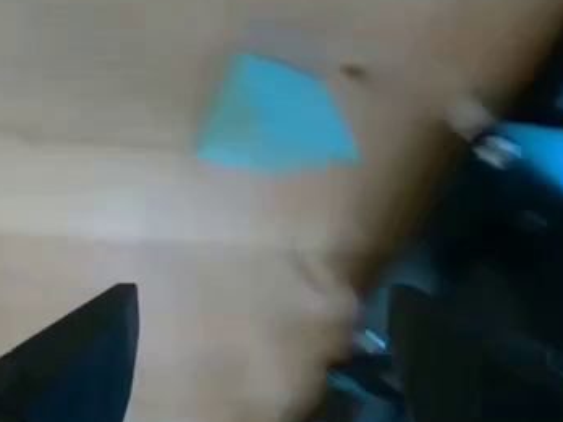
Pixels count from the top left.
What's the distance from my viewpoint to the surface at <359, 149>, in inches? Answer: About 7.4 in.
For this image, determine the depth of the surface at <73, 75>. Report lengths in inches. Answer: 5.8 in from the camera.
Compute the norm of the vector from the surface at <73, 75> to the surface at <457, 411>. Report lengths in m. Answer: I get 0.130 m.
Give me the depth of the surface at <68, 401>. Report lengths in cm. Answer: Somewhere near 6.6 cm.
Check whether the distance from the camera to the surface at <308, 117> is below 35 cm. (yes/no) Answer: yes
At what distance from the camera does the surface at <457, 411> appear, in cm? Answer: Depth: 8.7 cm.
